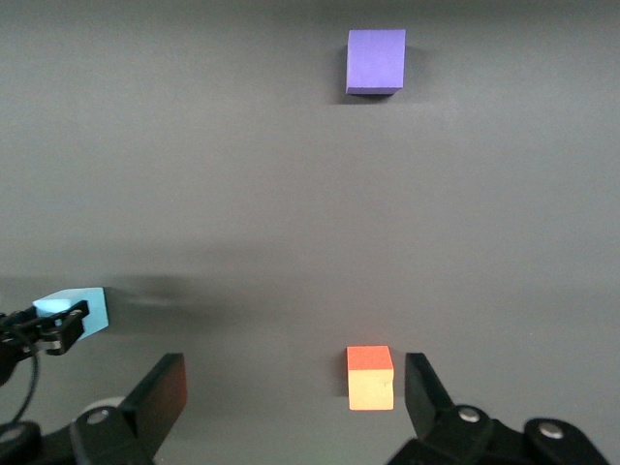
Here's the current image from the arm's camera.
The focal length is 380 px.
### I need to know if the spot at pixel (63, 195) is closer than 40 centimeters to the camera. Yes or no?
no

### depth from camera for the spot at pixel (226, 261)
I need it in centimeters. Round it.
Roughly 54 centimeters from the viewpoint.

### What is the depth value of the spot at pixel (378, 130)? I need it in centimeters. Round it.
The spot at pixel (378, 130) sits about 48 centimeters away.

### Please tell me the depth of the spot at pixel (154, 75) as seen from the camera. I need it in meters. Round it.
Somewhere near 0.48 meters.

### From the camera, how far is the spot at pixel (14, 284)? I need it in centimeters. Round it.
56 centimeters.

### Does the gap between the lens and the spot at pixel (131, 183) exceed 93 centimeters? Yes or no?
no

